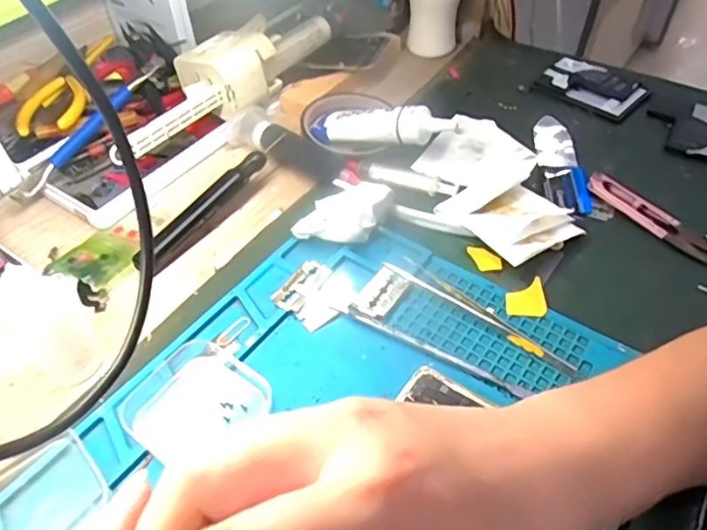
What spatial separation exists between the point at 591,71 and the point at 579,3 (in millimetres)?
707

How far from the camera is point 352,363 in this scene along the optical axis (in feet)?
1.07

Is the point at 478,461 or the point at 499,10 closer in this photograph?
the point at 478,461

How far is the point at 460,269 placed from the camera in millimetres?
372

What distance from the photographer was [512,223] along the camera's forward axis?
0.39 metres

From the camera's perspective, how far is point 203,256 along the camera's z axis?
1.277 ft

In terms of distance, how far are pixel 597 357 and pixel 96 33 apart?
0.55 m

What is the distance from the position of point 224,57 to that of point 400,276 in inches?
9.15

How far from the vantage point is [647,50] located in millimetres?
2416

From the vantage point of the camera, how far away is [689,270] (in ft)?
1.22

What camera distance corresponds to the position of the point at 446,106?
509 millimetres

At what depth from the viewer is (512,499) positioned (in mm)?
156

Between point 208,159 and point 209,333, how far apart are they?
184 mm

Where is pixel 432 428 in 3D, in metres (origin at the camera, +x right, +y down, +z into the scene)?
(0.024, 0.049, 0.168)

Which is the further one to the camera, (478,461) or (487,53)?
(487,53)

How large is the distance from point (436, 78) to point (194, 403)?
0.39m

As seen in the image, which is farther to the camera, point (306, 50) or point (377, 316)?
point (306, 50)

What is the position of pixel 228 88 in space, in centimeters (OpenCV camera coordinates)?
(-10.0, -14.1, 44.4)

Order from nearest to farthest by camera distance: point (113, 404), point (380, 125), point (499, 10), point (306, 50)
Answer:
point (113, 404) < point (380, 125) < point (306, 50) < point (499, 10)

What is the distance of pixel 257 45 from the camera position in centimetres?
45.5

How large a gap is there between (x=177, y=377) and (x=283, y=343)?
6.3cm

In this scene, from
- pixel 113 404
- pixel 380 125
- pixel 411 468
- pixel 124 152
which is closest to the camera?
pixel 411 468

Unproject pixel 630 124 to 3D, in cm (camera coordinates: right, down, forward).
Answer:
(24.1, -12.2, 48.3)
